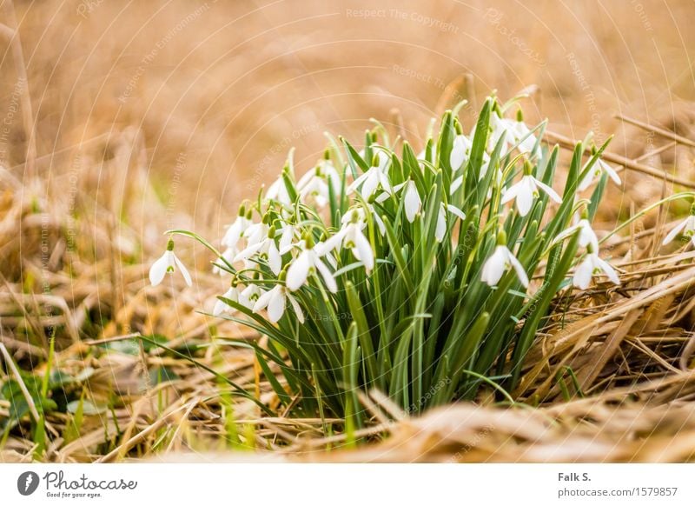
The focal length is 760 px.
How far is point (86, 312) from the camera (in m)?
0.564
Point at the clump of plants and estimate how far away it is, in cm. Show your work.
Location: (411, 262)
Edges: (215, 315), (619, 180)
Size in the image = sqrt((619 - 215)^2 + (315 - 180)^2) = 426 px
Actual size: about 22.6 cm
Depth = focal length * actual size / size in the image = 760 * 22.6 / 426 = 40.3 cm
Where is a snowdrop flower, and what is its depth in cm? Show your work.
Location: (352, 240)
Edges: (342, 219), (373, 268)
Size in the image = sqrt((373 - 342)^2 + (268 - 219)^2) = 58 px
Actual size: about 2.7 cm
Depth = focal length * actual size / size in the image = 760 * 2.7 / 58 = 35.4 cm
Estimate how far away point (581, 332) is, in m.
0.417
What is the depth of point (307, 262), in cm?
36.5
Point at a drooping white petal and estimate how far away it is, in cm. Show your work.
Location: (364, 250)
Edges: (357, 230), (371, 269)
Size in the image = sqrt((371 - 357)^2 + (269 - 230)^2) = 41 px
Actual size: about 2.0 cm
Depth = focal length * actual size / size in the image = 760 * 2.0 / 41 = 37.1 cm
